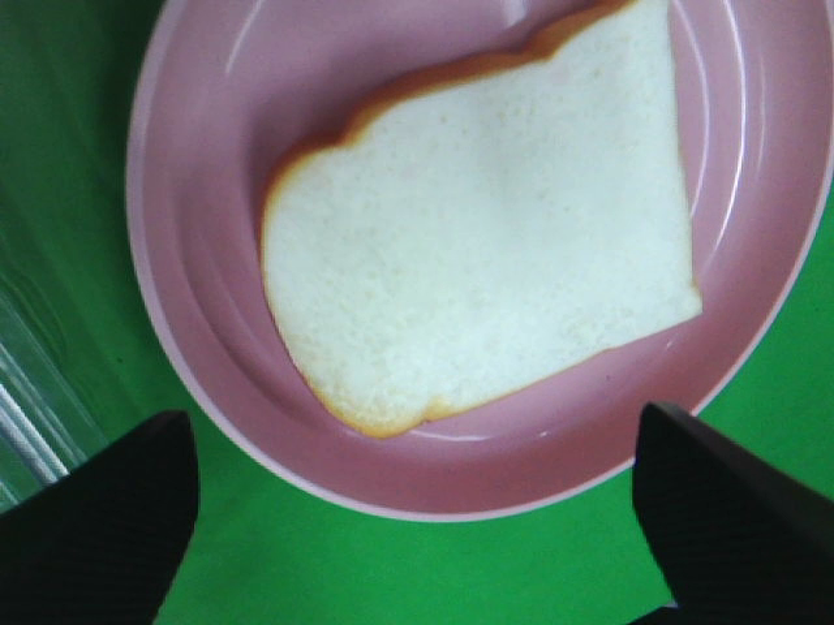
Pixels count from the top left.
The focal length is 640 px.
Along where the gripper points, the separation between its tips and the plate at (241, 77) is 6.8 centimetres.
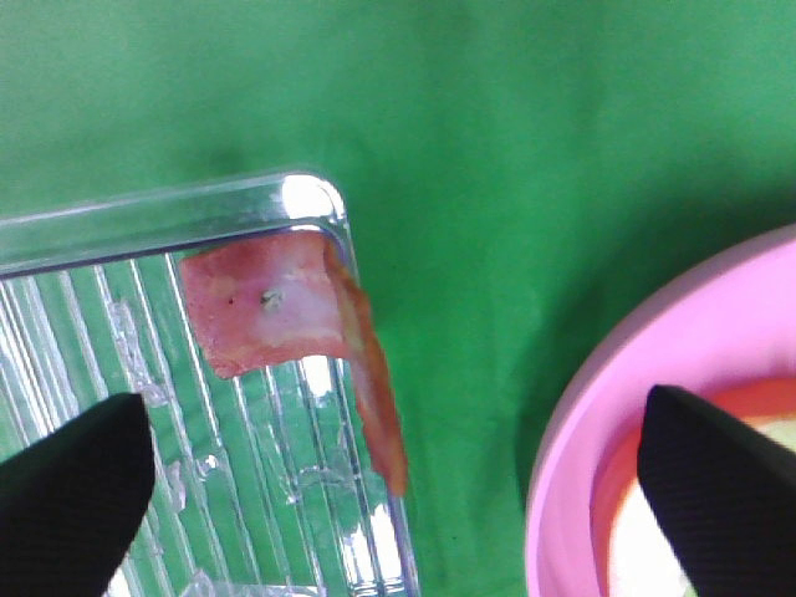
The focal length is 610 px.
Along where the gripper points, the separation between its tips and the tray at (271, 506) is 7.5 centimetres.
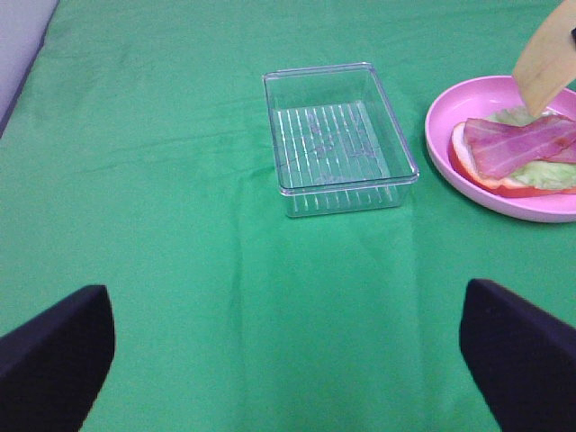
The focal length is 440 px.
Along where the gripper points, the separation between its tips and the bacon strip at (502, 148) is 34.4 centimetres.
